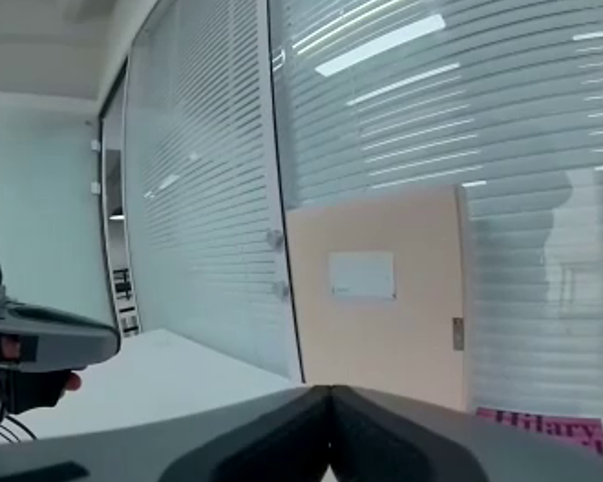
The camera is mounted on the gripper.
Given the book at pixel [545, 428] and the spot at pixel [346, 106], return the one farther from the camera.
spot at pixel [346, 106]

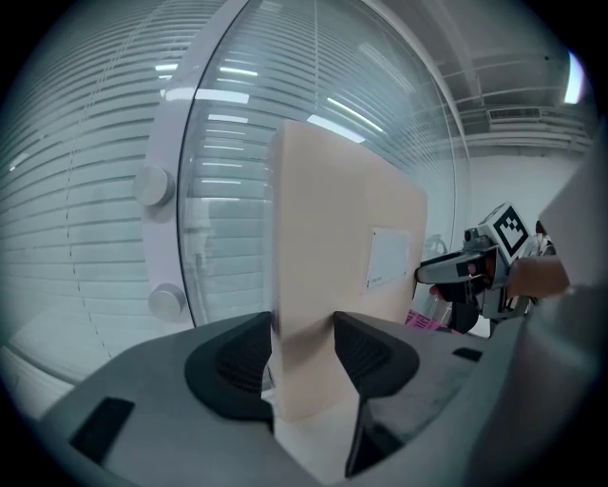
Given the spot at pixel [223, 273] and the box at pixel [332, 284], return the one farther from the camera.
spot at pixel [223, 273]

